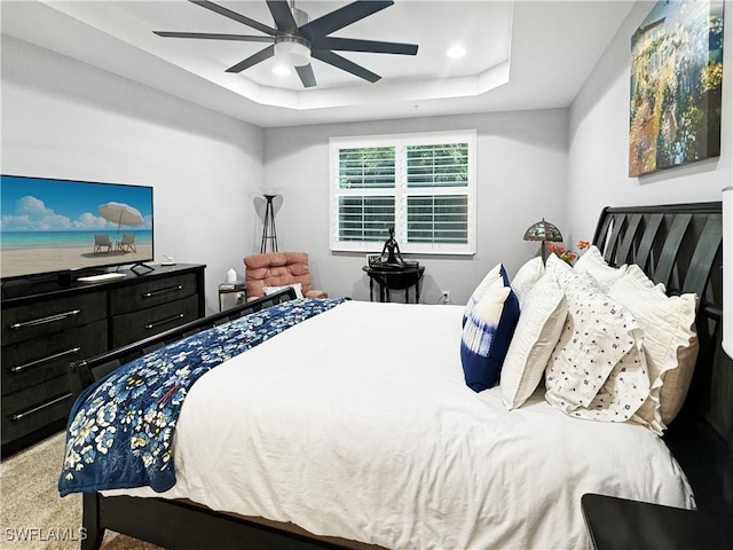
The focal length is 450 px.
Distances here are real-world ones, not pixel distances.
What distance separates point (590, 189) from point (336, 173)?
9.92 ft

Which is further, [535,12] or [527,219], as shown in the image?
[527,219]

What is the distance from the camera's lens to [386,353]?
2.00 m

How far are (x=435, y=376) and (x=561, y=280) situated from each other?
2.18 ft

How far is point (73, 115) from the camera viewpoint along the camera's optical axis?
330cm

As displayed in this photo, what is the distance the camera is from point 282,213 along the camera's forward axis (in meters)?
5.74

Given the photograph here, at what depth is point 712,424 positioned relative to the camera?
3.98ft

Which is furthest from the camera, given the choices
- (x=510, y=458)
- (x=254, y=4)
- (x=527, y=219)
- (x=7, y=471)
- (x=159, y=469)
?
(x=527, y=219)

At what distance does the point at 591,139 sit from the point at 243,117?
366 cm

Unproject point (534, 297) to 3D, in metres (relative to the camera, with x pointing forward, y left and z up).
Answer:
(1.61, -0.60, -0.08)

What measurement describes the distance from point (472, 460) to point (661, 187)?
1.53 meters

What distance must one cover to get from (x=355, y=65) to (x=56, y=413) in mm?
2955

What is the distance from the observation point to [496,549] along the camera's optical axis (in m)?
1.26

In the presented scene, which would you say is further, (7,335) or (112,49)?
(112,49)

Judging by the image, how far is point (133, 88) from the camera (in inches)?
150

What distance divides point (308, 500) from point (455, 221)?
420 cm

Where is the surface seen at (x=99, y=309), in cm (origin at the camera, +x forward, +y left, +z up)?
(298, 178, -23)

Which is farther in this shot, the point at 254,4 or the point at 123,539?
the point at 254,4

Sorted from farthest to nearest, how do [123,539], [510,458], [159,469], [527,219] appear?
1. [527,219]
2. [123,539]
3. [159,469]
4. [510,458]

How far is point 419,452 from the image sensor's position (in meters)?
1.33

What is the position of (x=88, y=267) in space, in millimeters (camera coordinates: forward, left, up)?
(3186, 1978, 53)

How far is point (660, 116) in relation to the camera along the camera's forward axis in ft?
6.22

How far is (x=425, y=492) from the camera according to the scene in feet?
4.30
